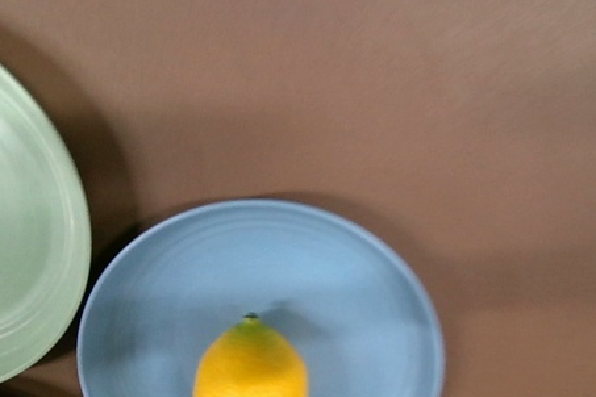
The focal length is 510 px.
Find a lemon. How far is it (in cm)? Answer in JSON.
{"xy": [250, 383], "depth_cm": 24.3}
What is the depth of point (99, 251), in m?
0.27
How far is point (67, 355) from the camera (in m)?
0.30
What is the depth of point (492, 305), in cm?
30.0
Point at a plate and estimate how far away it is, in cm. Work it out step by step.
Position in the image: (295, 264)
Edges: (78, 357), (442, 357)
Span in the image = 442 - 78 = 364 px
Real span ~ 19.5 cm
Distance from the camera = focal length * real span / span in the image = 510 * 19.5 / 364 = 27.3 cm
